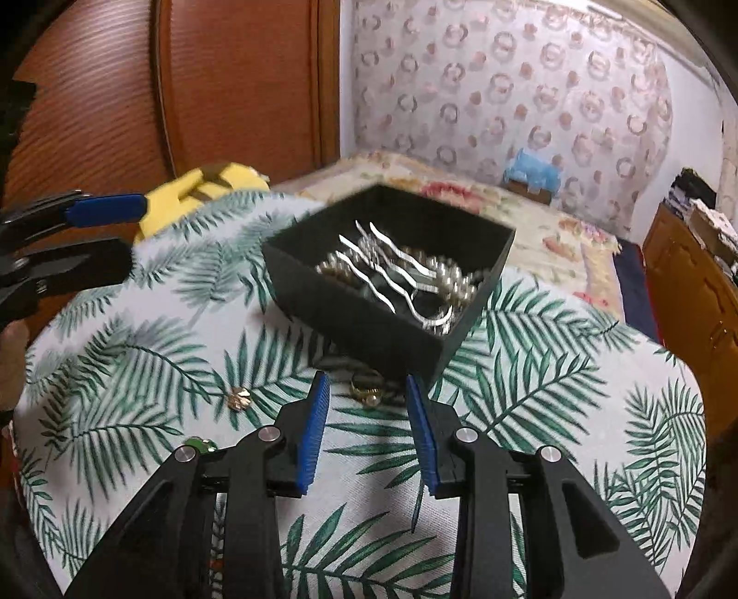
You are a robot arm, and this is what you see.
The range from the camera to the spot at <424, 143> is 179 cm.
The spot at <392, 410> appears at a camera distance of 15 cm.
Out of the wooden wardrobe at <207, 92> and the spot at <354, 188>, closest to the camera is the wooden wardrobe at <207, 92>.
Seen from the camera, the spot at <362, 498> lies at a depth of 12 cm.
